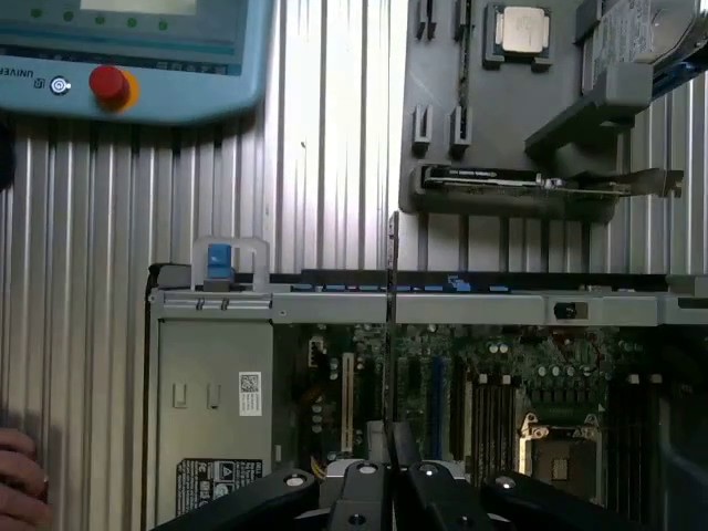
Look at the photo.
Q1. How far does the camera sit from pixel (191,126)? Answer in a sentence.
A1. Pixel (191,126) appears at a camera distance of 0.422 metres.

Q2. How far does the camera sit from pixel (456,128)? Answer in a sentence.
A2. Pixel (456,128) appears at a camera distance of 0.395 metres.

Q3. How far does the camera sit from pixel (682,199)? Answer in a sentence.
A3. Pixel (682,199) appears at a camera distance of 0.424 metres.

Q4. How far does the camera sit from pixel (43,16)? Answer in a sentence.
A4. Pixel (43,16) appears at a camera distance of 0.385 metres.

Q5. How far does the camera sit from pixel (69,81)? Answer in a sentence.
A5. Pixel (69,81) appears at a camera distance of 0.376 metres.

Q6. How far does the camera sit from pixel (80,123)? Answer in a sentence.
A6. Pixel (80,123) appears at a camera distance of 0.421 metres.

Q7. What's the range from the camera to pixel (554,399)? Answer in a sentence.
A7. The distance between the lens and pixel (554,399) is 0.394 metres.

